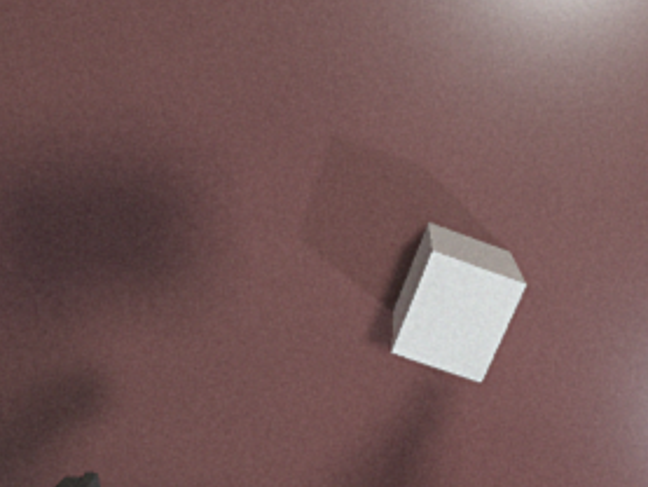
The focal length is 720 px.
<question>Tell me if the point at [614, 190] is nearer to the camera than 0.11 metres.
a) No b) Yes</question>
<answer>a</answer>
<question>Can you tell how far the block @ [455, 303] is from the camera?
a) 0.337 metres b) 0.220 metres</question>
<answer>b</answer>
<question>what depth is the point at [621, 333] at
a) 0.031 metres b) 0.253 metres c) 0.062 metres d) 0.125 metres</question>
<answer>b</answer>
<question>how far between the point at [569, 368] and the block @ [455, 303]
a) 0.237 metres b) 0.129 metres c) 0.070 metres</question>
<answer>c</answer>
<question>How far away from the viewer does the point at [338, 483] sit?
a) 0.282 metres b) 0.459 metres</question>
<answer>a</answer>
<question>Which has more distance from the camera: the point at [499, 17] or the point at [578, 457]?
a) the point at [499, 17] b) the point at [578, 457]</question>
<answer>b</answer>
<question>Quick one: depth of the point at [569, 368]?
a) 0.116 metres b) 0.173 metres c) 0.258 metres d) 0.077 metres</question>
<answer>c</answer>
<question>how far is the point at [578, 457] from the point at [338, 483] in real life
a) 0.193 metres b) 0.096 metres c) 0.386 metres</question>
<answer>b</answer>
